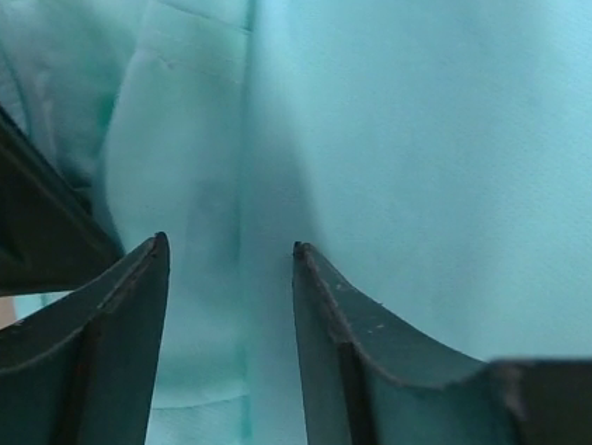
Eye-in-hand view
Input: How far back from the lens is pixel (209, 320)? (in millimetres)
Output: 176
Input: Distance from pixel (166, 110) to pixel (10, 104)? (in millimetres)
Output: 57
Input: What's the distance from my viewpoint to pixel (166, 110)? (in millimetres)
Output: 167
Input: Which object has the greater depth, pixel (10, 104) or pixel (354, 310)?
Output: pixel (10, 104)
